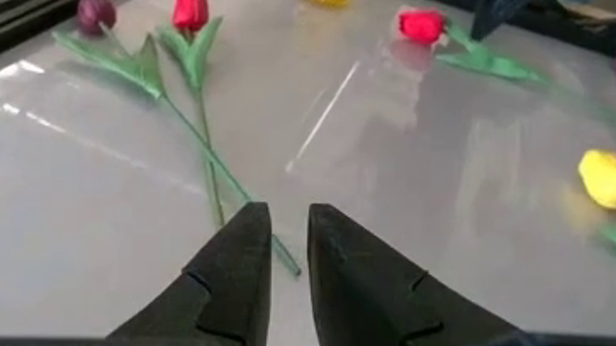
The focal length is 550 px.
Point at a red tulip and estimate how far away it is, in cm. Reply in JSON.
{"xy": [420, 21], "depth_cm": 57.5}
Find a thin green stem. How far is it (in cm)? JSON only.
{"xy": [284, 253], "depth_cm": 32.6}
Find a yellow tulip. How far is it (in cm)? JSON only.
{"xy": [608, 173], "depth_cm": 40.8}
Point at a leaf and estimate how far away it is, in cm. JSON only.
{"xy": [133, 66], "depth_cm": 44.3}
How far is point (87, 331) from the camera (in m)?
0.268
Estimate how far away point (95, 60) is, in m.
0.448
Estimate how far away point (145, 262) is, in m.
0.306
